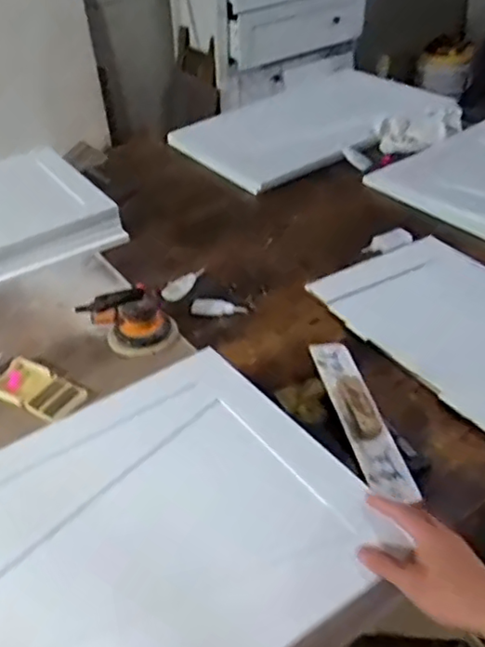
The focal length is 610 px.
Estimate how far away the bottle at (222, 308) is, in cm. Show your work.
Edges: (189, 309), (248, 310)
Physical size ≈ 10.6 cm
Size in pixels = √((248 − 189)² + (310 − 309)²) = 59 px
Depth = focal length × physical size ÷ size in pixels = 610 × 10.6 ÷ 59 = 109.6 cm
